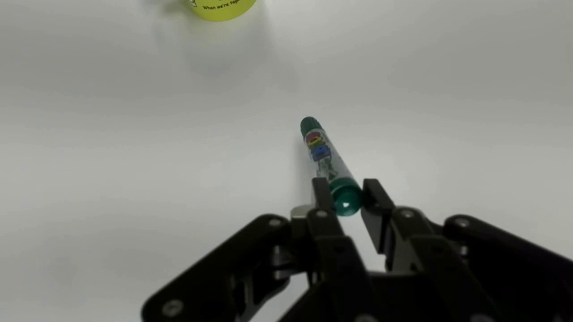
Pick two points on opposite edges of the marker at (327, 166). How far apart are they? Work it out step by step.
True span ≈ 1.6 cm
Opposite edges: (316, 172), (342, 159)
Apparent span = sqrt((342 - 316)^2 + (172 - 159)^2) = 29 px
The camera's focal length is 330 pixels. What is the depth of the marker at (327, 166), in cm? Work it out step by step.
Distance from the camera = focal length * true span / apparent span = 330 * 1.6 / 29 = 18.2 cm
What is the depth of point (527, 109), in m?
0.28
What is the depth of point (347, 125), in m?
0.30
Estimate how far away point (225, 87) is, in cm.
32.8
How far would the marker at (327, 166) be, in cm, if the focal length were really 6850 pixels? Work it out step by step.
Distance from the camera = focal length * true span / apparent span = 6850 * 1.6 / 29 = 377.9 cm
